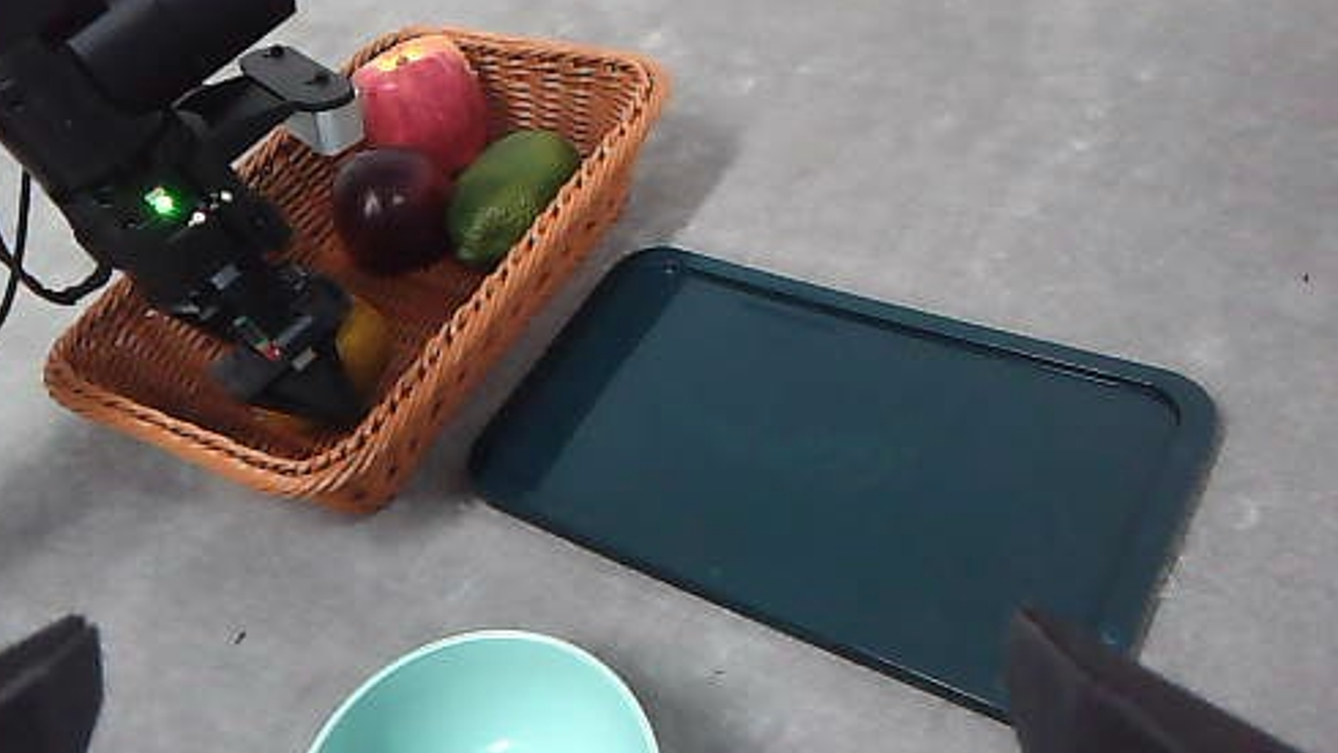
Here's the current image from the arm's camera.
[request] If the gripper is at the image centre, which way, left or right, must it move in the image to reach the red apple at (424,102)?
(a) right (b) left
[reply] b
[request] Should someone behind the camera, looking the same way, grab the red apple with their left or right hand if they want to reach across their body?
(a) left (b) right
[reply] b
